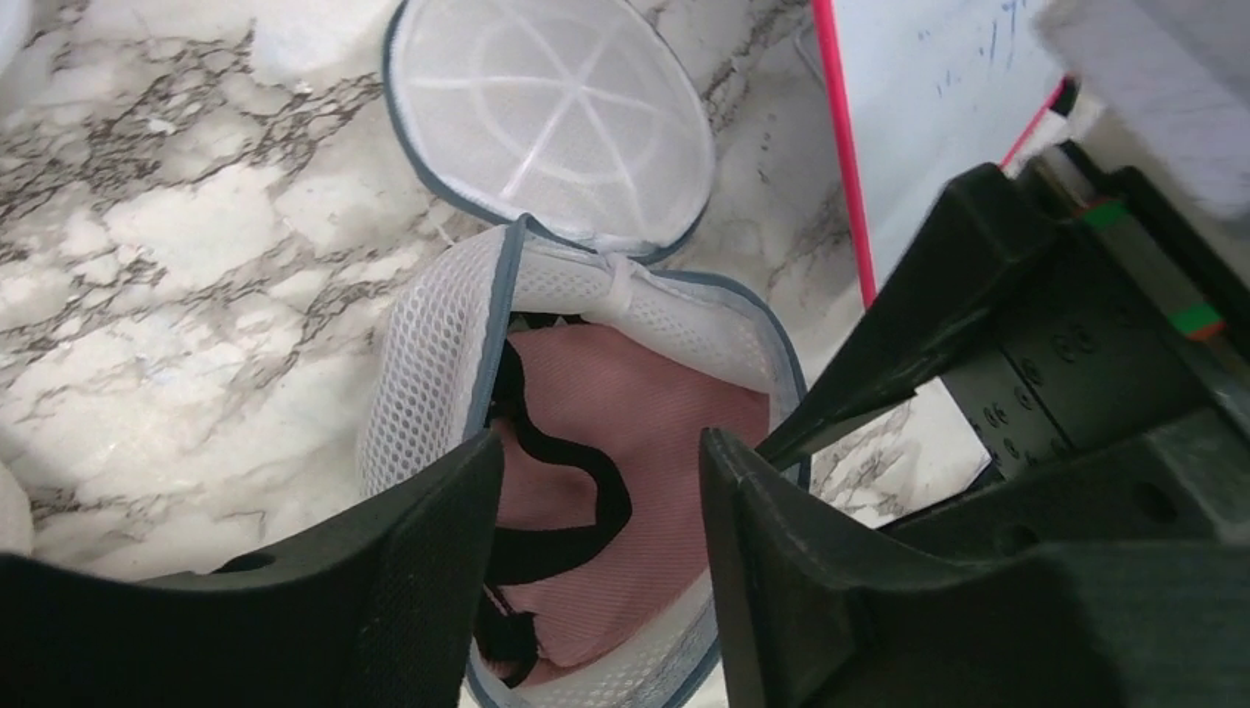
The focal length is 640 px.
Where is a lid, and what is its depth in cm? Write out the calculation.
Position in the image: (549, 117)
Edges: (397, 130), (709, 130)
Span in pixels = 709 - 397 = 312 px
Real span: about 16.3 cm
Distance = focal length * real span / span in pixels = 640 * 16.3 / 312 = 33.4 cm
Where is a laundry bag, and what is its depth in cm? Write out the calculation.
Position in the image: (566, 347)
Edges: (384, 343), (799, 369)
Span in pixels = sqrt((799 - 384)^2 + (369 - 343)^2) = 416 px
Real span: about 15.5 cm
Distance = focal length * real span / span in pixels = 640 * 15.5 / 416 = 23.8 cm
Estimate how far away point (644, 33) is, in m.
0.338
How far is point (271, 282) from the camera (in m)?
0.263
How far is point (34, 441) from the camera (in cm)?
23.1
